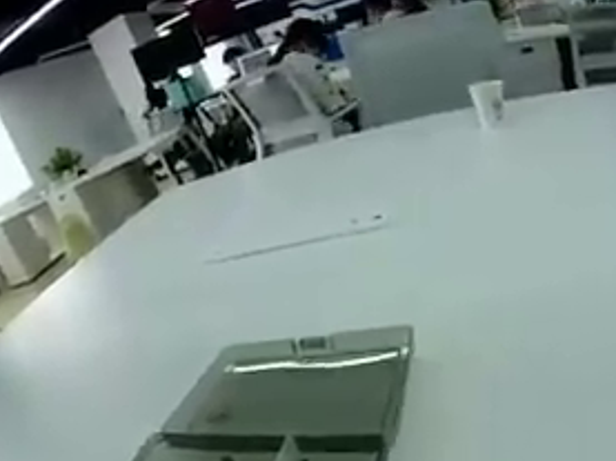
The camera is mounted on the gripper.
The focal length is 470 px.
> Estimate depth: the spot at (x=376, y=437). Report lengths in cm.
23.4
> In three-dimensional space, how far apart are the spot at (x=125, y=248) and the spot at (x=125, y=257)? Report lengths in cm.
7.6
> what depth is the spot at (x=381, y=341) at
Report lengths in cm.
33.7
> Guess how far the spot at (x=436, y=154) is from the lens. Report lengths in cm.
80.5
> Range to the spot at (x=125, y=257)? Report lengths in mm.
888
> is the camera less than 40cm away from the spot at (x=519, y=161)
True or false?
False
